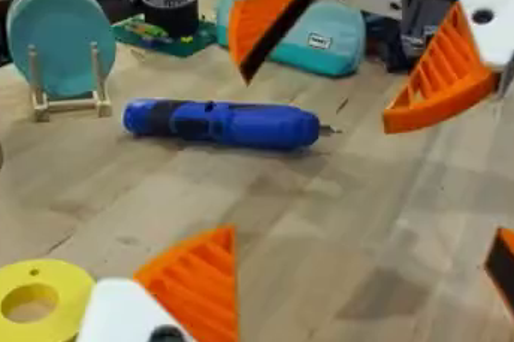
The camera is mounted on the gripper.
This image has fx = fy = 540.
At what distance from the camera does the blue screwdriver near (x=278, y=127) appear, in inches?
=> 21.8 inches
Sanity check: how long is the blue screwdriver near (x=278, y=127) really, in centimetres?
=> 23.8 centimetres
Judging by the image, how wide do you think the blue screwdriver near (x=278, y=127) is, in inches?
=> 1.6 inches
